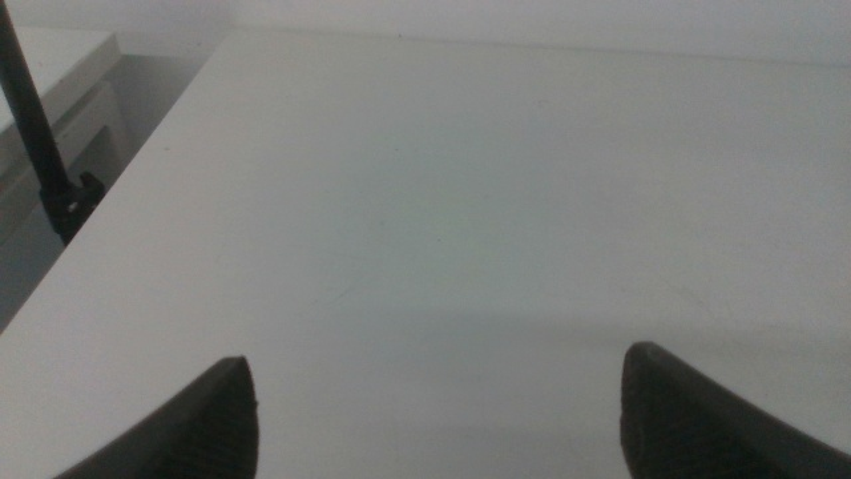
1. What left-right shift would put the TCP in line with the dark pole at 32,120?
Left by 25.8cm.
2. Tool tip moves 37cm along its heading. Still short of the dark pole at 32,120 afterwards? (Y/N)
N.
